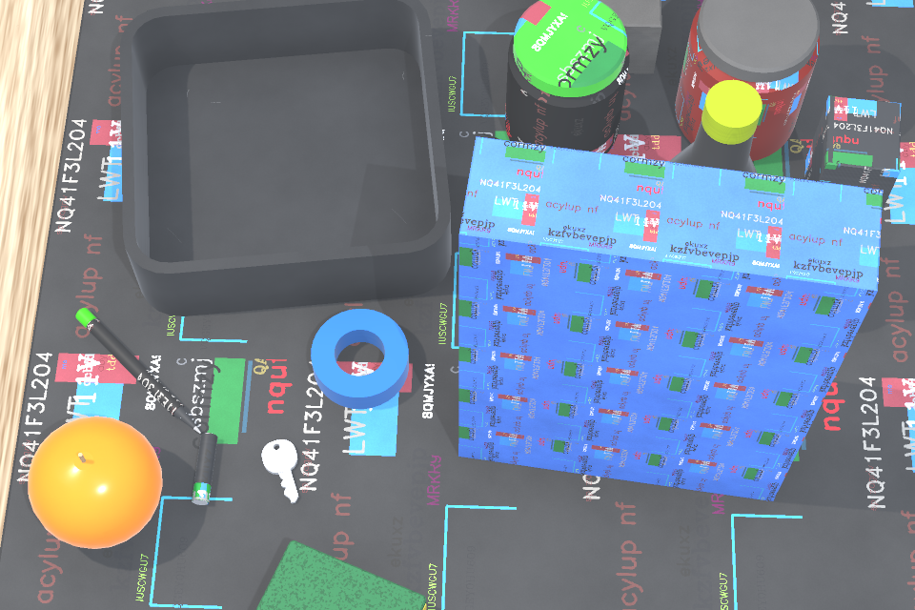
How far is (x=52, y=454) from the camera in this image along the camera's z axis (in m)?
1.002

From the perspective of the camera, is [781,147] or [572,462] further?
[781,147]

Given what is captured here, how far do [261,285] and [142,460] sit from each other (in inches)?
5.63

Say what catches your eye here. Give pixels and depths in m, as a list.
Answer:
- pen (134,367): 1.091 m
- box (654,314): 0.853 m

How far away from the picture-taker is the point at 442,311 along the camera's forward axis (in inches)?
44.03

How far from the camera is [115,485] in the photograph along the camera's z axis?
99.6 cm

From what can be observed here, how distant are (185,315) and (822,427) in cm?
41.3

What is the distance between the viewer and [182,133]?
1.173m

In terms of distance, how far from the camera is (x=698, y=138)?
944 mm

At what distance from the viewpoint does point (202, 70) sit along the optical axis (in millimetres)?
1195

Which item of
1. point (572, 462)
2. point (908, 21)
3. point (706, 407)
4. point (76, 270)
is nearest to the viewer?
point (706, 407)

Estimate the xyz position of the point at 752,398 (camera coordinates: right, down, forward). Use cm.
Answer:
(15.9, 5.1, 92.7)

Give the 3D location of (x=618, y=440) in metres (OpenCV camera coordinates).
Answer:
(0.094, 0.080, 1.010)

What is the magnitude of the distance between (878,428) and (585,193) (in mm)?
358

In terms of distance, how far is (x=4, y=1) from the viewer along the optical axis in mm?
2089

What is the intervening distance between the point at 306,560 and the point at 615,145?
361mm

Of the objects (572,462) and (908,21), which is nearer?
(572,462)

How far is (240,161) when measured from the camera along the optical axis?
116.4 cm
